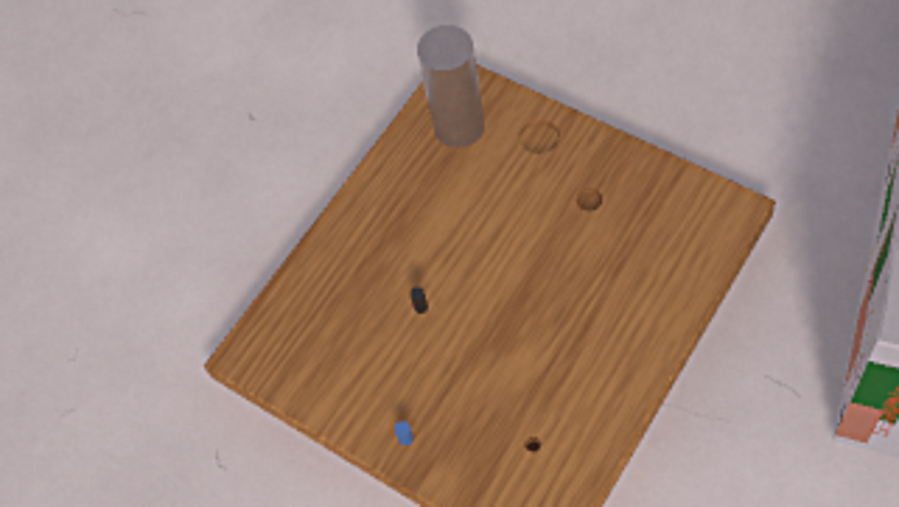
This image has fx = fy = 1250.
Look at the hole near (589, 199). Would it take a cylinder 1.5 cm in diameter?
No
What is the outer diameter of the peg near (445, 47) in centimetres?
1.8 cm
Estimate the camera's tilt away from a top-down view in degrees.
29 deg
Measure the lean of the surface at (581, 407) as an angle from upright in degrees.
90 deg
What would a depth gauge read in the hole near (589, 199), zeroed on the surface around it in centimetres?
0.4 cm
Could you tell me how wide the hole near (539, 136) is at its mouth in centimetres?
1.4 cm
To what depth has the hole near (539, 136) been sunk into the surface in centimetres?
0.3 cm
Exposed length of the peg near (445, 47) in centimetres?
4.4 cm
